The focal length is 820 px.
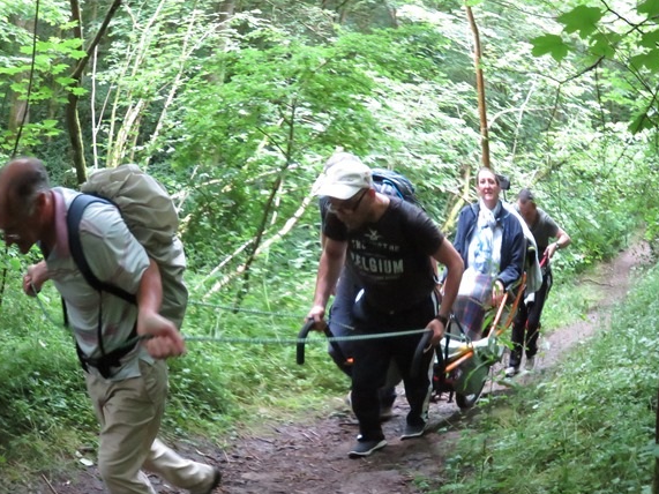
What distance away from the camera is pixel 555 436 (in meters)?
5.06

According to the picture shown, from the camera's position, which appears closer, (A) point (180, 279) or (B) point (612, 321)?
(A) point (180, 279)

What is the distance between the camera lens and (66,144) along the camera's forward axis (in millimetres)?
15405

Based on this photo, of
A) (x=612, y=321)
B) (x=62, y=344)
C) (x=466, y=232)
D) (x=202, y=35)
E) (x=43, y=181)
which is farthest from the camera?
(x=202, y=35)

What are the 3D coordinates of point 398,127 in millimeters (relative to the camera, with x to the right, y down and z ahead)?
(1042, -1797, 12402)

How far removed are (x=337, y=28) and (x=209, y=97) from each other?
174 centimetres

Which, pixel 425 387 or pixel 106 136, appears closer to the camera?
pixel 425 387

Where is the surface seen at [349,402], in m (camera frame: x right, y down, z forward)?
(0.18, 1.43, 7.55)

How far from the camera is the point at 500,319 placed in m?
7.56

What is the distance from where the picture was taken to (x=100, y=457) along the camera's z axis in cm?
368

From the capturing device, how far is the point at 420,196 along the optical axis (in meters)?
13.9

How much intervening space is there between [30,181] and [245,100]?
16.9ft

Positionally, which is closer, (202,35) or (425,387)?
(425,387)

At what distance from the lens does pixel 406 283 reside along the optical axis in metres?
5.69

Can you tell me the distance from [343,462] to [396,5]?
32.5 ft

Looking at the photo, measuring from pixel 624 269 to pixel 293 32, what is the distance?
9.74 metres

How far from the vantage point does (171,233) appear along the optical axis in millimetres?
3744

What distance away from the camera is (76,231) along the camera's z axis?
3.38 meters

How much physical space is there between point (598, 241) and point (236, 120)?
1026 centimetres

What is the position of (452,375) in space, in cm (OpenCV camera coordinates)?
(99, 103, 659)

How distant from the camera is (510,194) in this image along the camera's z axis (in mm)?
15425

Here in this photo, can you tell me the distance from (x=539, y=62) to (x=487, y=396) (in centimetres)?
947

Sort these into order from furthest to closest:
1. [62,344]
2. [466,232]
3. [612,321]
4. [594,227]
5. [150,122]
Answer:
[594,227], [150,122], [612,321], [466,232], [62,344]
